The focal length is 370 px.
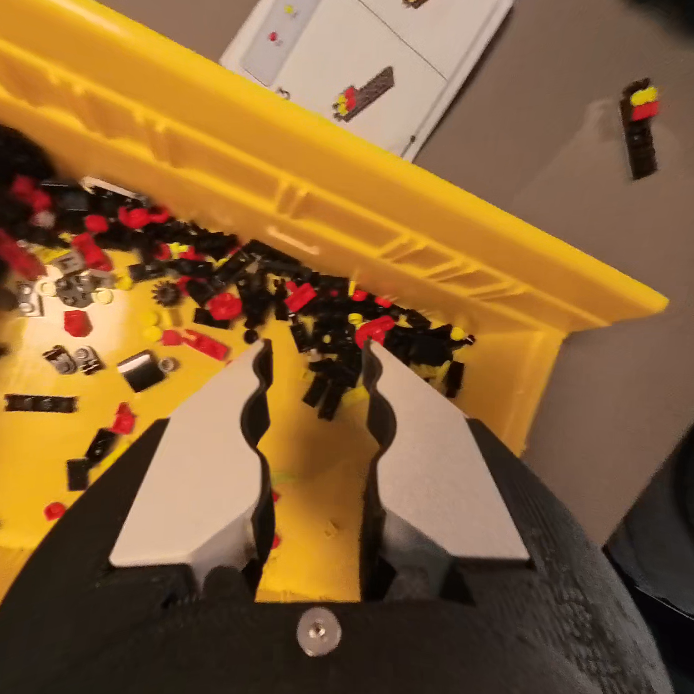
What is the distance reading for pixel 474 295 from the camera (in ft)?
0.558

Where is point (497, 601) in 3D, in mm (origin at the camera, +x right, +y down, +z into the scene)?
(23, 40, 55)

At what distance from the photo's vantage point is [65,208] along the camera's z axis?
160 millimetres

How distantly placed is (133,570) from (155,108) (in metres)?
0.120

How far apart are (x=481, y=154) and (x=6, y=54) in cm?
21.7

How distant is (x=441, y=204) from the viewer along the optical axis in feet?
0.378

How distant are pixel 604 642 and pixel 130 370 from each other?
0.617ft

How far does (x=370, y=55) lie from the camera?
0.204 meters

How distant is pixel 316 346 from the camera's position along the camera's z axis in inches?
7.80

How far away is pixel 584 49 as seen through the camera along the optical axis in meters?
0.249

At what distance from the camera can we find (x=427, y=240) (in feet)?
0.452

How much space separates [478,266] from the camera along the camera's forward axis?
0.145 m

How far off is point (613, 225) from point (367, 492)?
0.899ft

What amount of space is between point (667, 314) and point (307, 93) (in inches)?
10.99

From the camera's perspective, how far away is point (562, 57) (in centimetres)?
24.5

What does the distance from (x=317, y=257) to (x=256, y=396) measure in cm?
9.7

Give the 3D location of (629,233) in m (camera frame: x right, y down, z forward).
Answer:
(0.186, -0.072, 0.266)

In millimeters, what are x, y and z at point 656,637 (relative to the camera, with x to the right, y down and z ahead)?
(407, 387, 477)
